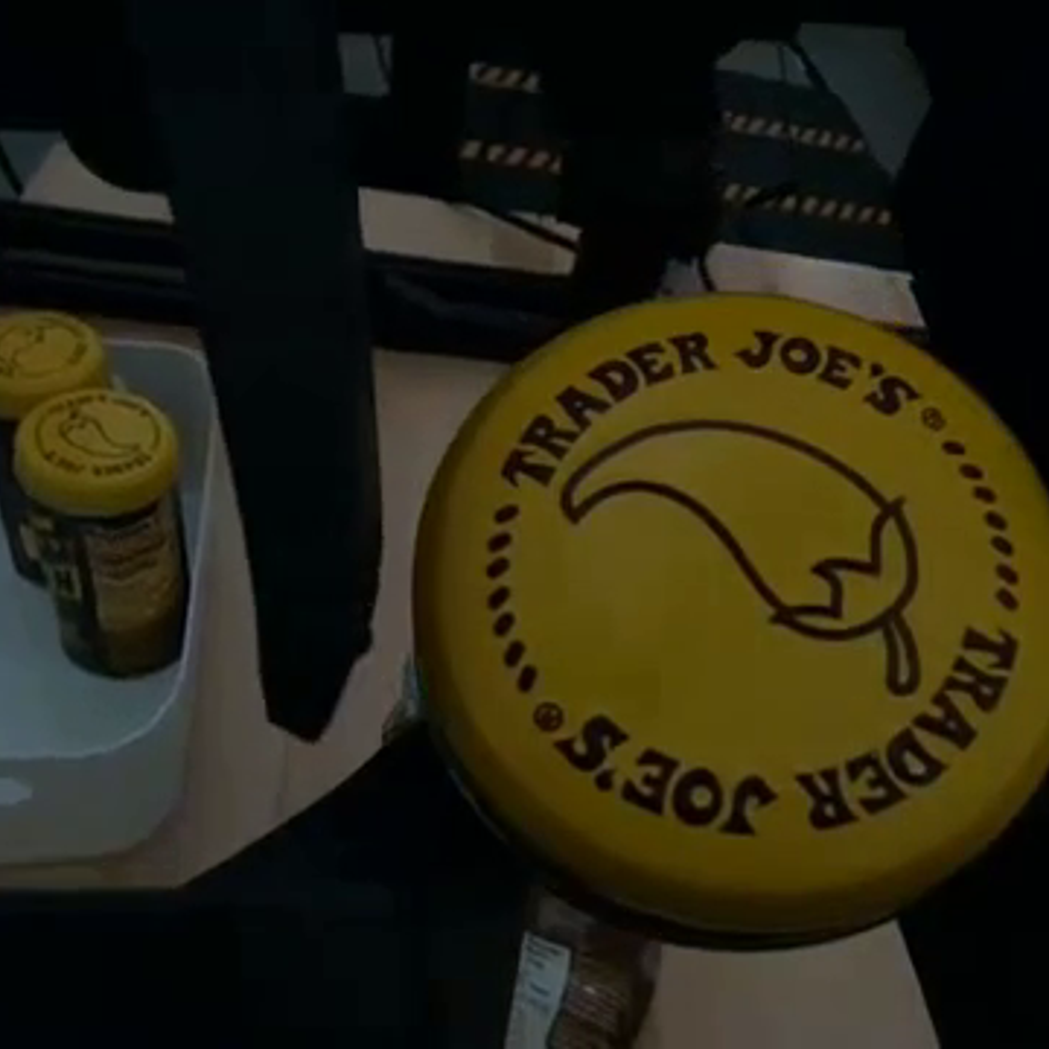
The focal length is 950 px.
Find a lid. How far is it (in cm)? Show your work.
Position in the image: (747, 657)
Opposite edges: (745, 295), (745, 933)
Apparent size = 933 - 295 = 638 px
Real size ≈ 4.8 cm
Distance from the camera = focal length × real size / apparent size = 950 × 4.8 / 638 = 7.1 cm
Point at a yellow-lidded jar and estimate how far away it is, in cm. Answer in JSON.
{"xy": [100, 447], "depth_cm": 31.0}
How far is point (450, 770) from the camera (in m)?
0.07
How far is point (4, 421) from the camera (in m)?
0.33
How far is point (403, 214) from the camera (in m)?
0.67
